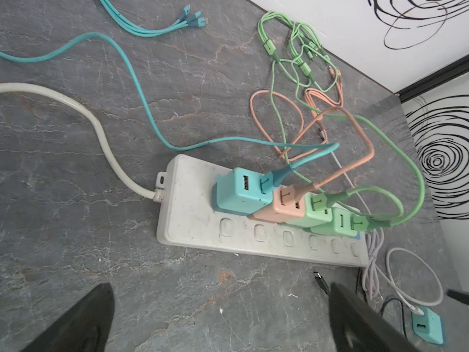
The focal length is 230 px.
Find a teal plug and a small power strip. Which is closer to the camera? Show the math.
Teal plug: pixel (428, 327), depth ≈ 37.2 cm
Small power strip: pixel (192, 226), depth ≈ 21.1 cm
Depths: 21.1 < 37.2
Answer: small power strip
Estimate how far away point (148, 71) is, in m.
0.272
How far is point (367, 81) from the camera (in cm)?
60.8
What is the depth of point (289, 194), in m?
0.220
